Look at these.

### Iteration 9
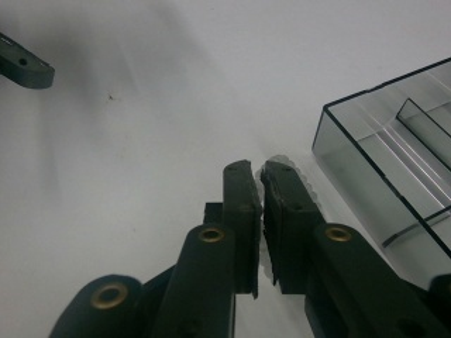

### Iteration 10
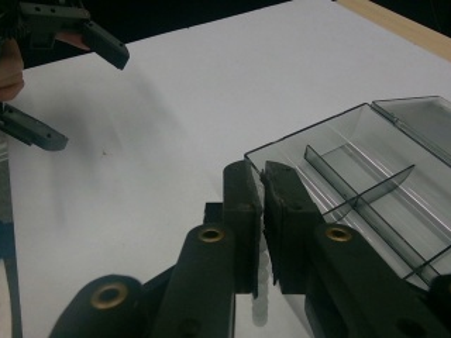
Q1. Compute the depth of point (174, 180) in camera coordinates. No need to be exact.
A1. 27 centimetres

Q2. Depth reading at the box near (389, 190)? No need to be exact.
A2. 24 centimetres

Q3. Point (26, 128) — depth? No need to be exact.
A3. 21 centimetres

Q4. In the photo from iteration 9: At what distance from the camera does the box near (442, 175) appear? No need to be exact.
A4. 17 centimetres

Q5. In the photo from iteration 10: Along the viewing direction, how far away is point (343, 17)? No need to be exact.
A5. 46 centimetres

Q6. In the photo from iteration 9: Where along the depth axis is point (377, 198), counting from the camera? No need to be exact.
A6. 13 centimetres

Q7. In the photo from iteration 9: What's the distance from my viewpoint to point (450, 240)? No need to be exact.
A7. 15 centimetres

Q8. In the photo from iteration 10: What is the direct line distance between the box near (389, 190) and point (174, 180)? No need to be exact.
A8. 18 centimetres

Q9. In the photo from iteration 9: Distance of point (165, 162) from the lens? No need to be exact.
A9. 18 centimetres

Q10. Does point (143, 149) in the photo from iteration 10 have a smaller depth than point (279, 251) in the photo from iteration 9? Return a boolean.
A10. false

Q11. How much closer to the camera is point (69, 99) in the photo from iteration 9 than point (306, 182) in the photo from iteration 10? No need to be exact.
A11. 4 centimetres

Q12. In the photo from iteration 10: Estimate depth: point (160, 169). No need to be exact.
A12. 28 centimetres

